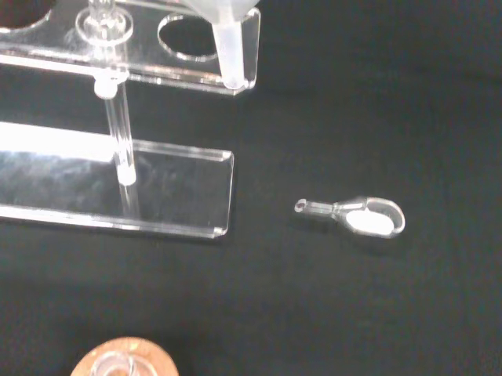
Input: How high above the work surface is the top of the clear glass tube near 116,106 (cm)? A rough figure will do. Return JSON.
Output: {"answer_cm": 12}
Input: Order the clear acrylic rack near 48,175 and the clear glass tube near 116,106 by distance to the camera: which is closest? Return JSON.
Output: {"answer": "clear glass tube"}
